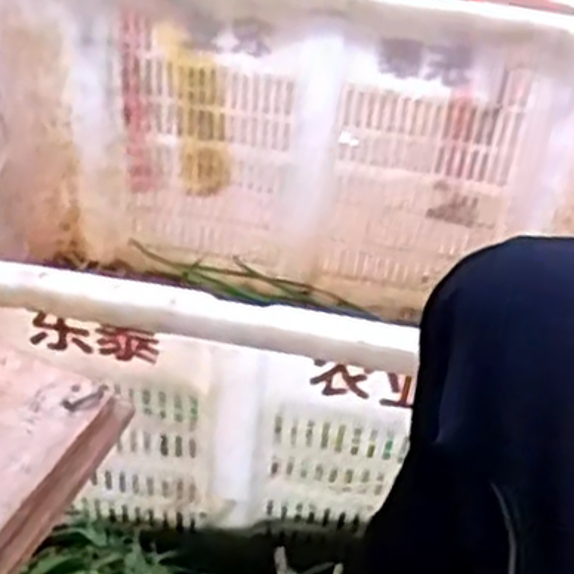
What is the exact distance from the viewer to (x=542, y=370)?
477 millimetres

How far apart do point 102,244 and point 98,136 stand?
0.13 m

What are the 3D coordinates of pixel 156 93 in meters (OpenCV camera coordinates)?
(-0.130, -0.191, 1.025)

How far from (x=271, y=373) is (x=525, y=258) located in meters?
0.21

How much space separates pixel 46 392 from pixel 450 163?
2.037 feet

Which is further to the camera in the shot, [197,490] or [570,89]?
[570,89]

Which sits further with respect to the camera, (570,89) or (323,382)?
(570,89)

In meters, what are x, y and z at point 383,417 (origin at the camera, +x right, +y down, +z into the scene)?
(0.065, 0.088, 0.677)

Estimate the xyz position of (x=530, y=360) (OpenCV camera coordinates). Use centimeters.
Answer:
(11.5, 3.5, 47.9)

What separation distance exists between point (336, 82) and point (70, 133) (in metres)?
0.28

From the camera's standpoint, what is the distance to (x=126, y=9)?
97.2 centimetres

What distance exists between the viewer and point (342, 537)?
2.570ft

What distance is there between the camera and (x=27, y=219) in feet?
3.62

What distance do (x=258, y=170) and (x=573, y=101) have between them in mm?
320

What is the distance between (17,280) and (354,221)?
21.13 inches

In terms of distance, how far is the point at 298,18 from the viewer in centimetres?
94.4

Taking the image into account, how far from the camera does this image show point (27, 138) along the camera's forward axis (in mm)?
1056

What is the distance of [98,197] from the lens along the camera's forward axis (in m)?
1.12

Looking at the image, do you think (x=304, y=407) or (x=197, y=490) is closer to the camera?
(x=304, y=407)

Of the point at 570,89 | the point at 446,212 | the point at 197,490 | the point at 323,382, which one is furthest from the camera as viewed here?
the point at 446,212

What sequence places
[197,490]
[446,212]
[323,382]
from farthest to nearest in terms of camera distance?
[446,212]
[197,490]
[323,382]

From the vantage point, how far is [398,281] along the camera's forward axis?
1.14 metres

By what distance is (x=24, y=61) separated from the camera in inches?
40.18
